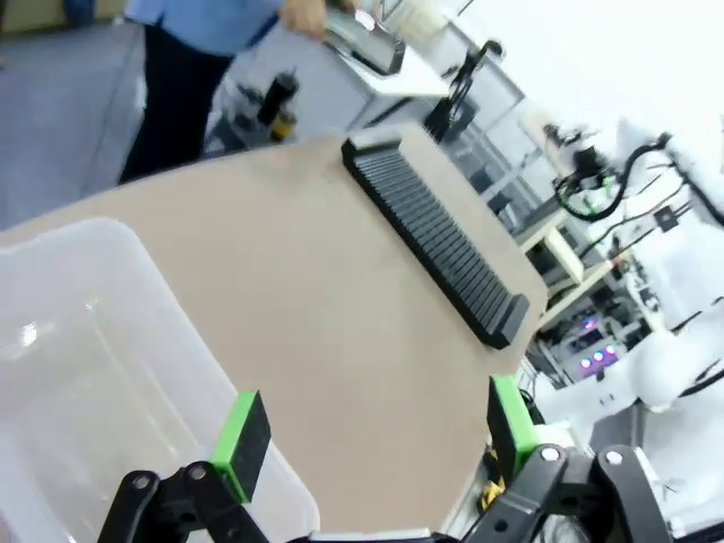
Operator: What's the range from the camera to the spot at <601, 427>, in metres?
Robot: 2.73
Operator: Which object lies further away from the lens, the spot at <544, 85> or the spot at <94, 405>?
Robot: spot at <544, 85>
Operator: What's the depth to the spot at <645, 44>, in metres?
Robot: 2.63
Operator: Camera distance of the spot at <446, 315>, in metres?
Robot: 0.71
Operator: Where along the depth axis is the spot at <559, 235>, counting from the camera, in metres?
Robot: 2.15
